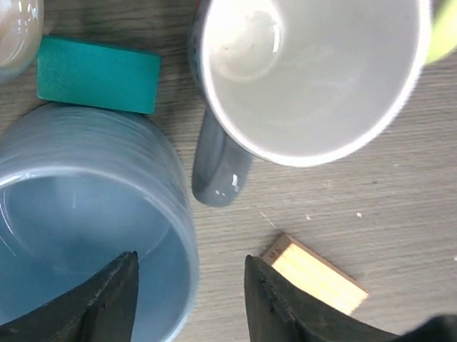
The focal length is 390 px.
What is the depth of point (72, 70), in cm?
15.9
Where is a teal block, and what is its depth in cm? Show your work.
Location: (92, 75)
Edge pixels: (36, 66), (157, 83)
Span in the image = √((157 - 36)² + (83 - 66)²) = 122 px
Physical span ≈ 5.0 cm
Depth = focal length · physical span / span in the image = 390 · 5.0 / 122 = 16.0 cm
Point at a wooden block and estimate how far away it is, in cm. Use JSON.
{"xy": [308, 271], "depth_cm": 23.9}
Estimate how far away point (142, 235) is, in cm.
21.7
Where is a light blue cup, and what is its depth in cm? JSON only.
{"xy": [74, 198], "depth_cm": 20.5}
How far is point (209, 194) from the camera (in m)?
0.15
